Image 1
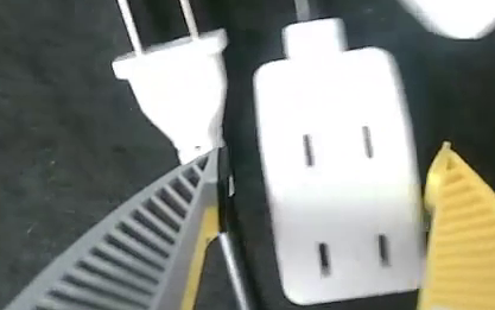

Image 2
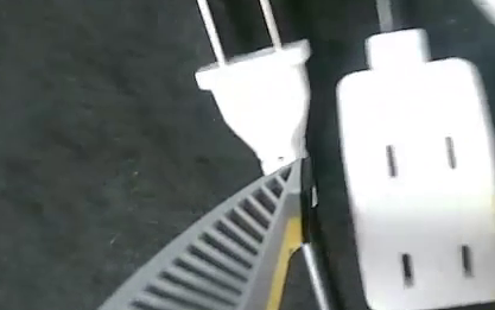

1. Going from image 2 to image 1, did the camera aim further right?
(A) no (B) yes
B
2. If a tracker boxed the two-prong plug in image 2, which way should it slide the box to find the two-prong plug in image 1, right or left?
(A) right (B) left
B
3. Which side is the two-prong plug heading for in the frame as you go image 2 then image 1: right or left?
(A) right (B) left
B
